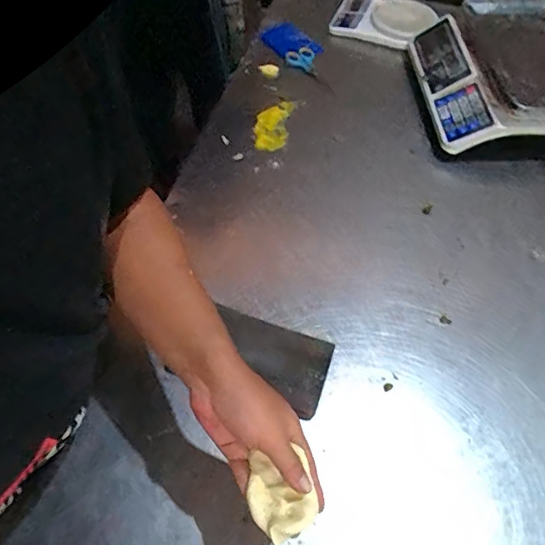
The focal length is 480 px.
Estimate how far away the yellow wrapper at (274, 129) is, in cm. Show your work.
Opposite edges: (282, 101), (269, 152)
True span: about 9.7 cm
Apparent span = sqrt((282 - 269)^2 + (152 - 101)^2) = 53 px
Distance from the camera = focal length * true span / apparent span = 480 * 9.7 / 53 = 87.8 cm
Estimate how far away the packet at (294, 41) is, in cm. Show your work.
Opposite edges: (260, 34), (322, 51)
True span: about 13.8 cm
Apparent span = sqrt((322 - 260)^2 + (51 - 34)^2) = 64 px
Distance from the camera = focal length * true span / apparent span = 480 * 13.8 / 64 = 103.5 cm
